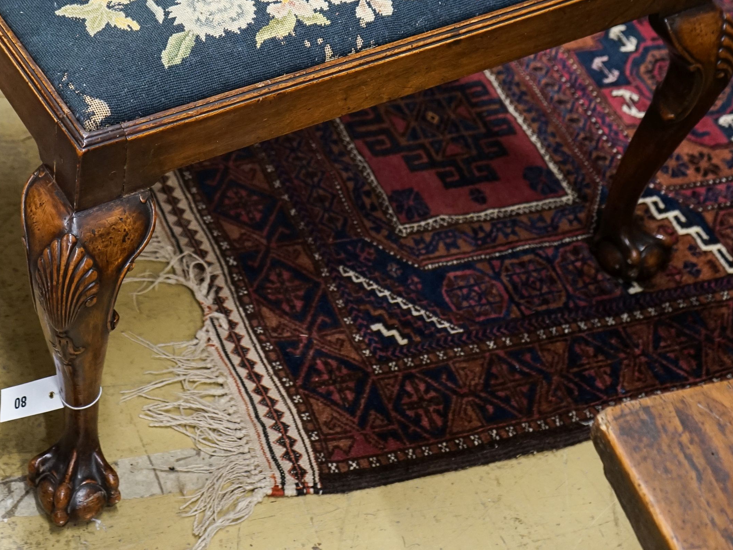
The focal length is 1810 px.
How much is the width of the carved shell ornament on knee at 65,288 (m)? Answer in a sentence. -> The real width of the carved shell ornament on knee at 65,288 is roughly 0.04 m.
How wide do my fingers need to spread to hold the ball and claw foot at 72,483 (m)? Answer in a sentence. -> The width of the ball and claw foot at 72,483 is 0.07 m.
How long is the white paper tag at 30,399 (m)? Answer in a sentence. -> The span of the white paper tag at 30,399 along its longest direction is 0.05 m.
